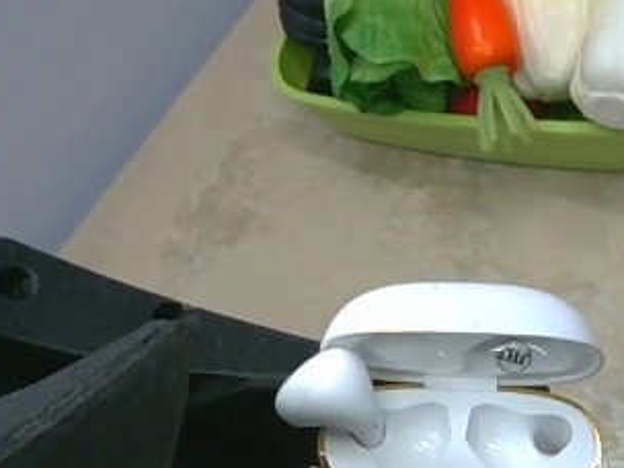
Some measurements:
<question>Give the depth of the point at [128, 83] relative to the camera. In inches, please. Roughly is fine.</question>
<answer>32in</answer>
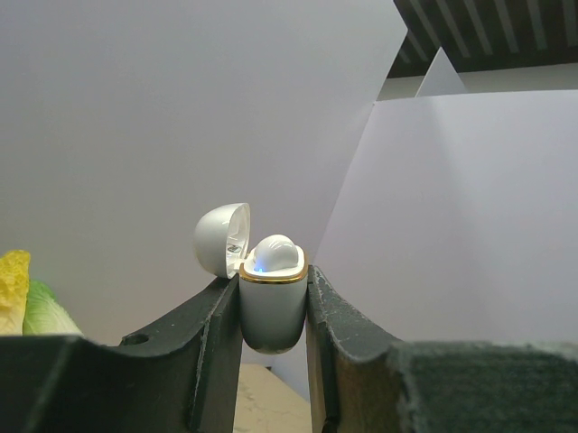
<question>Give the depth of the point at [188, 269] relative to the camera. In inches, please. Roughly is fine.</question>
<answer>32in</answer>
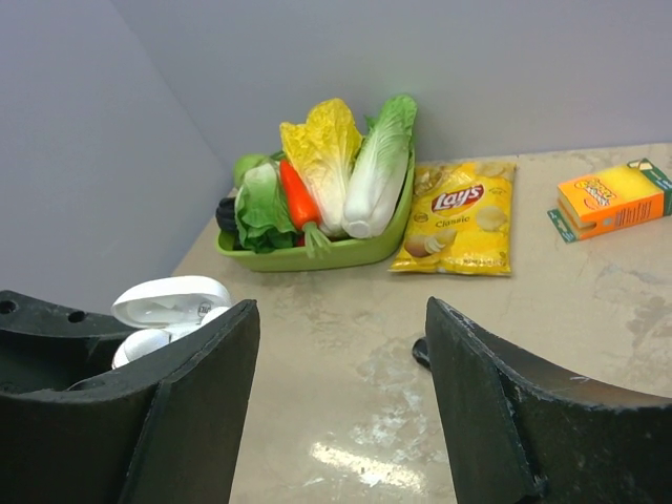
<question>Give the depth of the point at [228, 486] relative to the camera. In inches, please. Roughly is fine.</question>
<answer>4in</answer>
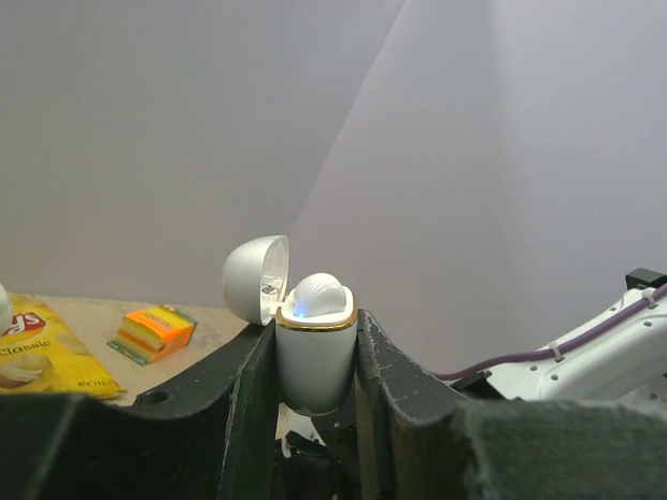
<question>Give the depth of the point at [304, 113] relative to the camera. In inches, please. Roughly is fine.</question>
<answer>36in</answer>
